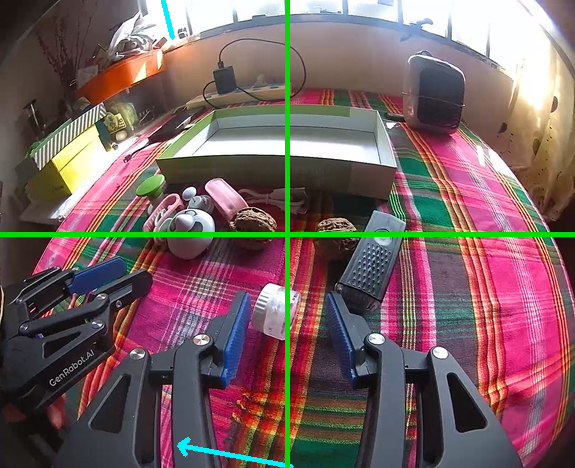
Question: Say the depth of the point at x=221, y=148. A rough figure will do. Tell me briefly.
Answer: Depth: 26 cm.

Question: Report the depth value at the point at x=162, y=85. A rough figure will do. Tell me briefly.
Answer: Depth: 46 cm.

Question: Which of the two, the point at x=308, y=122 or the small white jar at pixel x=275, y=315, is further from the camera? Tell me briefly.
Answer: The point at x=308, y=122, I'd say.

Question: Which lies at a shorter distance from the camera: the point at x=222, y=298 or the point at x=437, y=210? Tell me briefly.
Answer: Should be the point at x=222, y=298.

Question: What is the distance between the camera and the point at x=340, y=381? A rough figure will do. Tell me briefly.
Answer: The depth is 10 cm.

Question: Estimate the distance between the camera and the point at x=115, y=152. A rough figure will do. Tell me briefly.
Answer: About 37 cm.

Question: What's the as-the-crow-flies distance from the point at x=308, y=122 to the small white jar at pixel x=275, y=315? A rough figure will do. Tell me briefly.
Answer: Somewhere around 27 cm.

